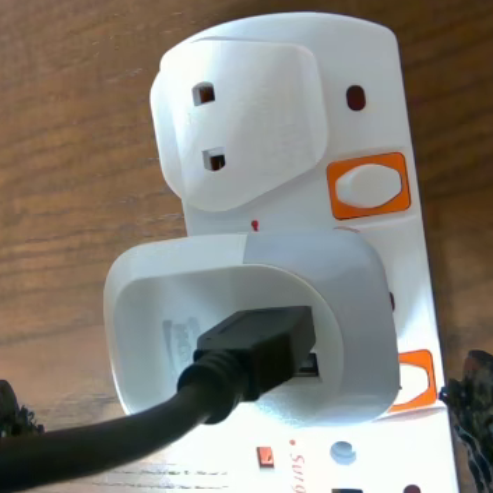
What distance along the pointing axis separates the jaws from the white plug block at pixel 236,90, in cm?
Still 6 centimetres.
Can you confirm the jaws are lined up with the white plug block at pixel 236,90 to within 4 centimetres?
no
